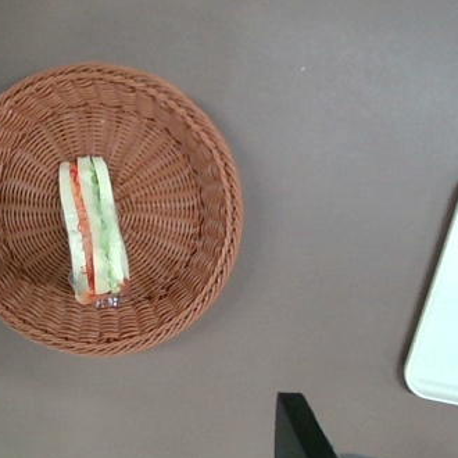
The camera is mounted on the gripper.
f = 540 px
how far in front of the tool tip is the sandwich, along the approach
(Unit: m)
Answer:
0.348 m
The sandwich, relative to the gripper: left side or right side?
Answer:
left
